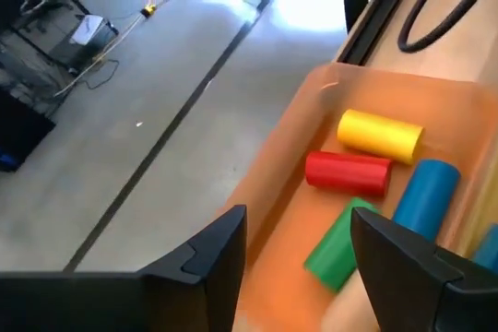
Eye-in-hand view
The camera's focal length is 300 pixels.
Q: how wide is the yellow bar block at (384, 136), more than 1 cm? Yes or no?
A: Yes.
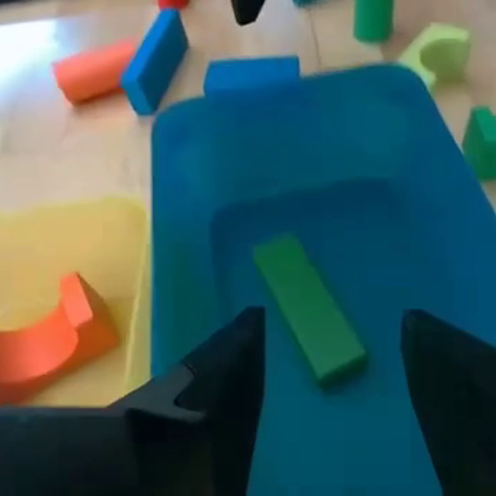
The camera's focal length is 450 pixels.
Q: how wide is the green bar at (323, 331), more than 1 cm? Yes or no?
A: Yes.
